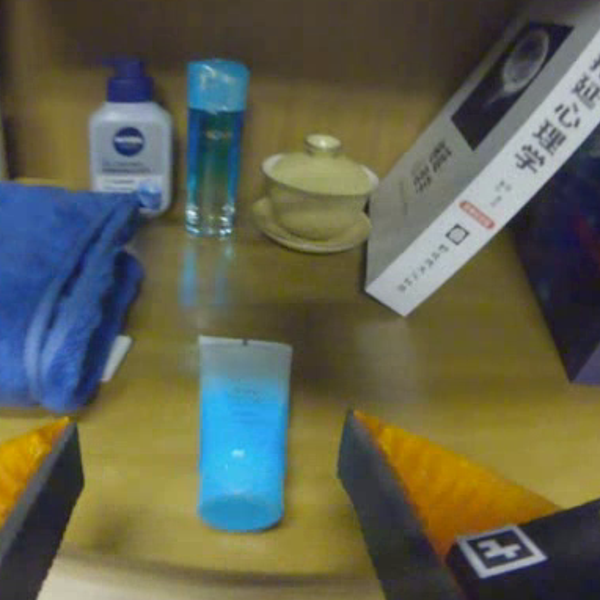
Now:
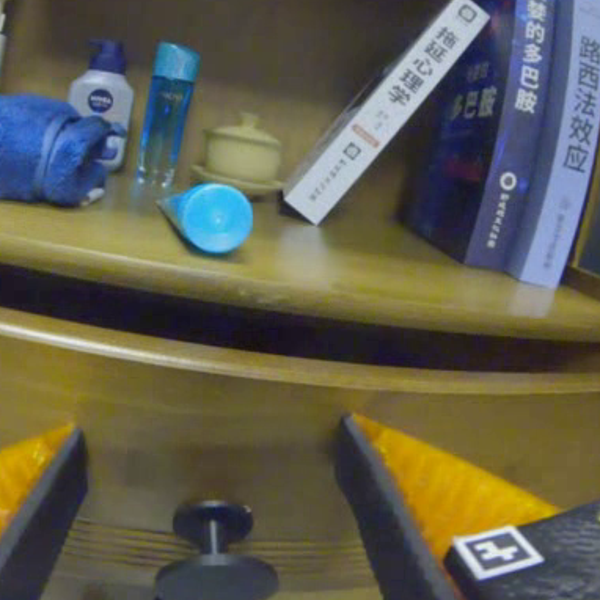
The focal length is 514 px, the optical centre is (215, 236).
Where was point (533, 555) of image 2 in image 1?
on the gripper
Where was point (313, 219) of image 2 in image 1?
[400, 311]
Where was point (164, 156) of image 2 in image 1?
[217, 198]
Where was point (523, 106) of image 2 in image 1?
out of view
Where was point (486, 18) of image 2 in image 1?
out of view
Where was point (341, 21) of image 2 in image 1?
out of view
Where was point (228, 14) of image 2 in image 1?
out of view
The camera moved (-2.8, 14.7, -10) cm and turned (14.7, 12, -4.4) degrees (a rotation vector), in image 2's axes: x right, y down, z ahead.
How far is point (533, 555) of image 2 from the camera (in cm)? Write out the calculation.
Same point in image 1: it moves with the camera, so can't triangulate
Estimated depth ≈ 5.9 cm
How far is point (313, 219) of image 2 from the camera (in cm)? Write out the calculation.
Same point in image 1: (400, 311)
Lens distortion: too large to triangulate
Estimated depth ≈ 37.2 cm
